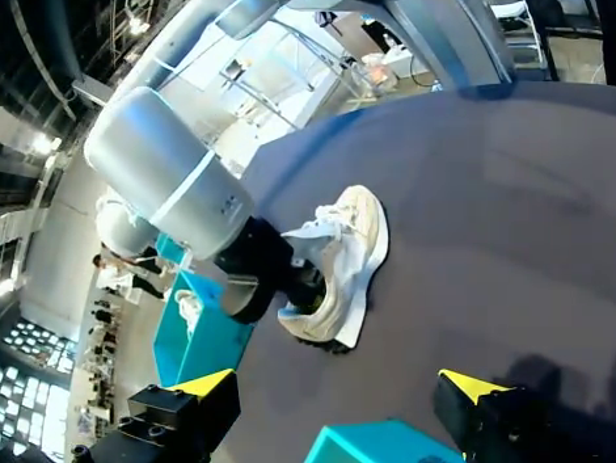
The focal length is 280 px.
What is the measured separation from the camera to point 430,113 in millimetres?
525

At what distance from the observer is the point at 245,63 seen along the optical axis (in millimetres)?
3544

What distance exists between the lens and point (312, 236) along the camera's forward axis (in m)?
0.384

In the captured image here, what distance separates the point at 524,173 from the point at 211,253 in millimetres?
433

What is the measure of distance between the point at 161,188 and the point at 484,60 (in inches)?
37.88

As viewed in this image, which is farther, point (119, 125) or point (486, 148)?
point (486, 148)

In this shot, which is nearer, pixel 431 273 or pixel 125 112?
pixel 125 112

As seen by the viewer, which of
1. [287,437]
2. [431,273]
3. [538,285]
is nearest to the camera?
[538,285]

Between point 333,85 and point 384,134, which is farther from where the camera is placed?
point 333,85

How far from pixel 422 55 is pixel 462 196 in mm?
721

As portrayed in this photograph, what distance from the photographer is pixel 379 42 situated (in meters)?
2.291

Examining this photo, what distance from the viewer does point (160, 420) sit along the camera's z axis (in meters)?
0.060

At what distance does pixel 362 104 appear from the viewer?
95.36 inches

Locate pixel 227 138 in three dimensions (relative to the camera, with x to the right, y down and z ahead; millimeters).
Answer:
(-1734, -2010, 5536)

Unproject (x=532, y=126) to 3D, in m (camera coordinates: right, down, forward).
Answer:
(0.363, -0.195, 0.327)

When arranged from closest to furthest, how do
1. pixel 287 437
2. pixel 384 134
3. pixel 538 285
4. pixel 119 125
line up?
pixel 119 125 → pixel 538 285 → pixel 287 437 → pixel 384 134

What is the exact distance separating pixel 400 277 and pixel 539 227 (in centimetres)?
22.1

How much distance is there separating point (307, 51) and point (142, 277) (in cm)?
466.6

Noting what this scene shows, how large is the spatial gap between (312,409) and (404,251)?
304 millimetres

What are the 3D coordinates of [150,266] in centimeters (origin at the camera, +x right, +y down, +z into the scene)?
(-306.9, 57.2, 471.5)

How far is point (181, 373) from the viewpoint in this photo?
51.9 cm

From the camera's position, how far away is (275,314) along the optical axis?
58.5cm

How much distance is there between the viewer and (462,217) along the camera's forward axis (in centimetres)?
36.5
